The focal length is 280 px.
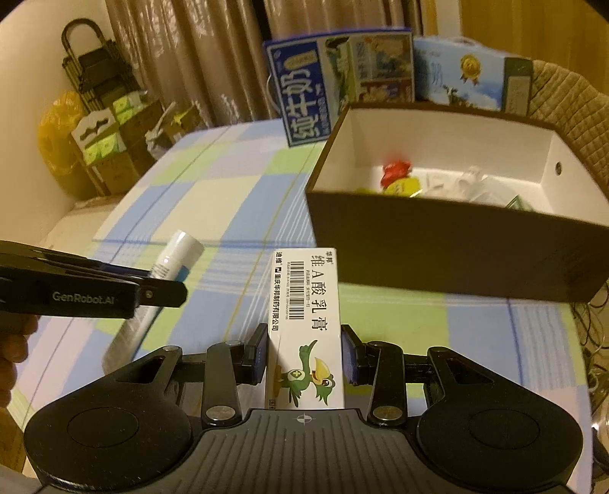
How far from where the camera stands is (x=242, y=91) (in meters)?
1.475

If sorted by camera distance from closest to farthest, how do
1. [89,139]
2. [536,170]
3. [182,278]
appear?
[182,278], [536,170], [89,139]

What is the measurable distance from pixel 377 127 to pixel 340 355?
1.260ft

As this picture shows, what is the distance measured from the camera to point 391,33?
382 mm

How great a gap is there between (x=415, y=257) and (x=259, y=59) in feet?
5.028

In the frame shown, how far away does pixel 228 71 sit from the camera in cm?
138.0

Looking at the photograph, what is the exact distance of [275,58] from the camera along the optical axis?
0.413 m

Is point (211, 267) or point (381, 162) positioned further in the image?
point (381, 162)

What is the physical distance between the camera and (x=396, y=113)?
36.9 centimetres

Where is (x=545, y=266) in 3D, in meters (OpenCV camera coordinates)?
(0.234, 0.003, 0.201)

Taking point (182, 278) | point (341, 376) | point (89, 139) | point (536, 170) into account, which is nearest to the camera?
point (341, 376)

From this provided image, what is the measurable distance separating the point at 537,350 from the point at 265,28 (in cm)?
171.9

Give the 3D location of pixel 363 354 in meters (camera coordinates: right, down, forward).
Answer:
(0.023, 0.034, 0.102)

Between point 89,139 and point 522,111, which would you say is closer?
point 522,111

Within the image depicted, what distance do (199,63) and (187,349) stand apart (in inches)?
70.33

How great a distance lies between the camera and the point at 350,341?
0.115m

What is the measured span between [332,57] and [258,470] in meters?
0.565

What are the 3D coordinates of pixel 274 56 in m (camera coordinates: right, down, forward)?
(-0.051, -0.370, 0.410)

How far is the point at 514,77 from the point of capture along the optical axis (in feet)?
1.000

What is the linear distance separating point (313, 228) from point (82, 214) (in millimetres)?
1618

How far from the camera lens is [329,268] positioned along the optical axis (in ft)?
0.501

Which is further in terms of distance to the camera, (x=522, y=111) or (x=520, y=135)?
(x=522, y=111)

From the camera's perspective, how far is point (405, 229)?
0.751 ft
